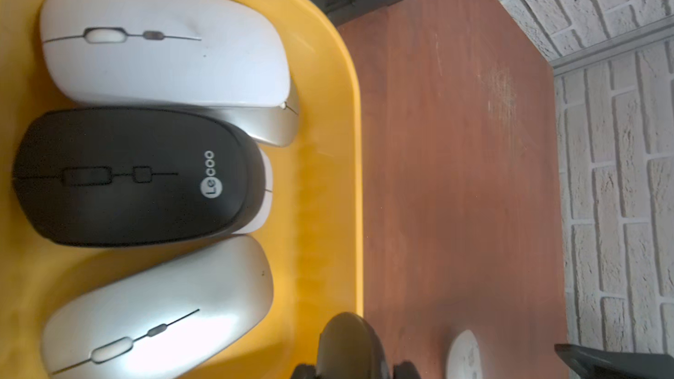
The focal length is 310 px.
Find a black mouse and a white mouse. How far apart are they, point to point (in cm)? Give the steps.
Black mouse: at (123, 175), depth ≈ 12.7 cm
White mouse: at (129, 336), depth ≈ 14.5 cm
Gap in the image plane ≈ 7.0 cm
Depth gap = 14.5 - 12.7 = 1.8 cm
Total distance = √(gap in the image plane² + depth gap²) = √(7.0² + 1.8²) = 7.2 cm
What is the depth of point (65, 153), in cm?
12.1
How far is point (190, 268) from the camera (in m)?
0.167
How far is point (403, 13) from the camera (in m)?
0.360
